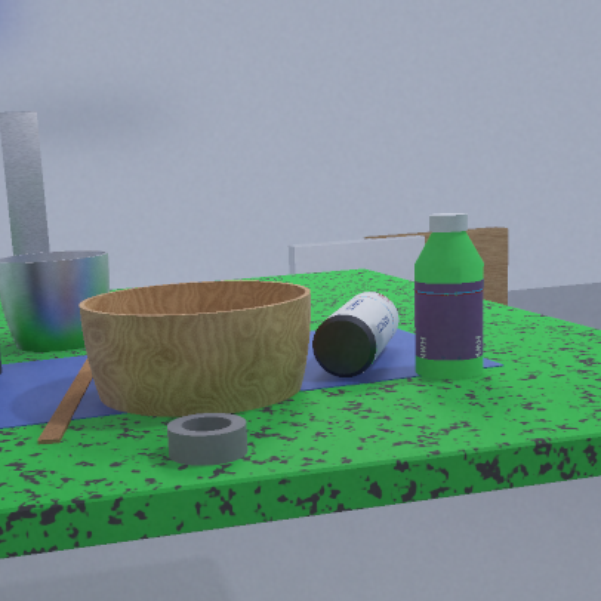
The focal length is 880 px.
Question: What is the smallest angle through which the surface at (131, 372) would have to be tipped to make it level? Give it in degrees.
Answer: 82 deg

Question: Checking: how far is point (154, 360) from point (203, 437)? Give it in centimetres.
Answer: 11.2 centimetres

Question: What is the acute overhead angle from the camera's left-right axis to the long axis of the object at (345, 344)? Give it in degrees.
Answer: 76 deg

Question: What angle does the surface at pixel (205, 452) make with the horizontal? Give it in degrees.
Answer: 90 deg

